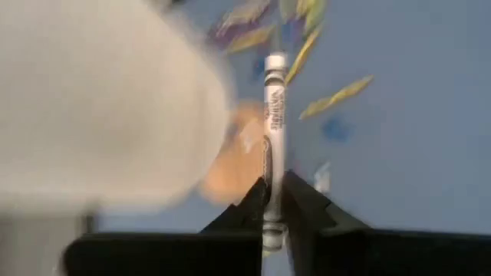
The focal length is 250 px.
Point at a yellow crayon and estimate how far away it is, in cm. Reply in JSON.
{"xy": [321, 104], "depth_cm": 34.4}
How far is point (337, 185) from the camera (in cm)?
31.1
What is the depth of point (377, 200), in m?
0.288
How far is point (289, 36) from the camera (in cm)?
39.3
